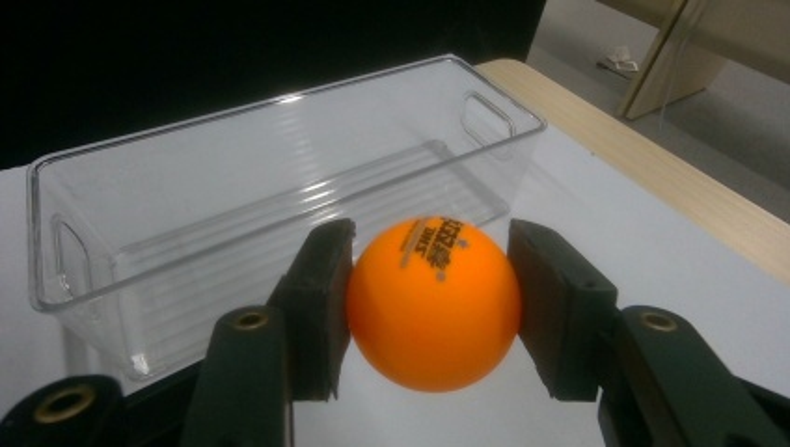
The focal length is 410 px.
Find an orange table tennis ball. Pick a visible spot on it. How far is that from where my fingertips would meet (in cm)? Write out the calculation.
Where the fingertips would meet: pixel (426, 254), depth ~ 11.2 cm
Orange table tennis ball: pixel (431, 298), depth ~ 6.9 cm
Ahead = object depth - fingertip depth = 6.9 - 11.2 = -4.3 cm
Right of the fingertips ~ -0.3 cm
Down from the fingertips ~ 0.4 cm
Straight-line distance = sqrt(ahead**2 + right**2 + down**2) = sqrt((-4.3)**2 + (-0.3)**2 + 0.4**2) = 4.3 cm
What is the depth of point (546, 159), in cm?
33.0
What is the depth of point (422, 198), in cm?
21.9
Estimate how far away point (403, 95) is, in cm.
28.7
